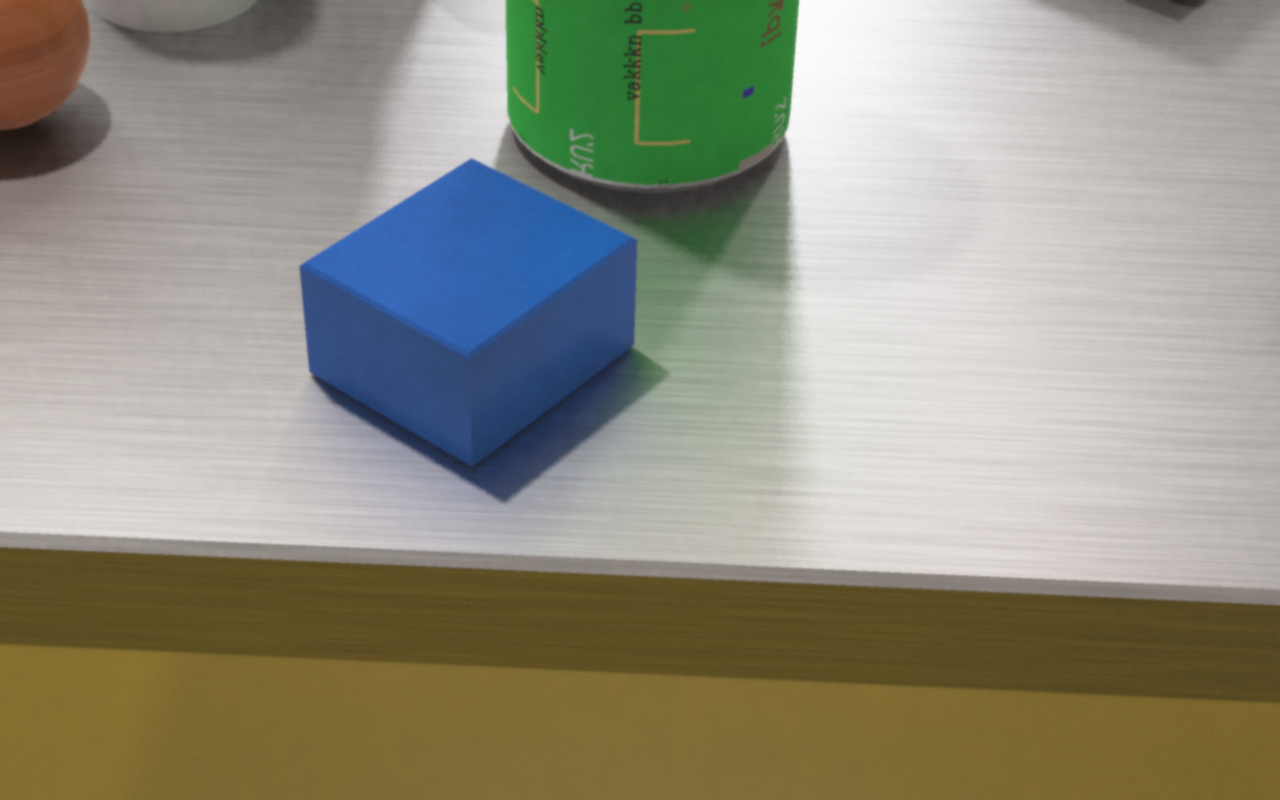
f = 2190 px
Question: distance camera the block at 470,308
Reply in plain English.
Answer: The block at 470,308 sits 0.412 m from the camera.

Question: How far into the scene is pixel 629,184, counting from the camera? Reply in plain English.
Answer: The z-distance from the camera to pixel 629,184 is 0.486 m.

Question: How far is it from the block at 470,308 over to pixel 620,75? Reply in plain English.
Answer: The Euclidean distance from the block at 470,308 to pixel 620,75 measures 0.081 m.

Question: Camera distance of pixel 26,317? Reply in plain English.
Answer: Measured from the camera, pixel 26,317 is 0.452 m away.

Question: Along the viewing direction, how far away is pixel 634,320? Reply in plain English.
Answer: In camera coordinates, pixel 634,320 has a depth of 0.444 m.

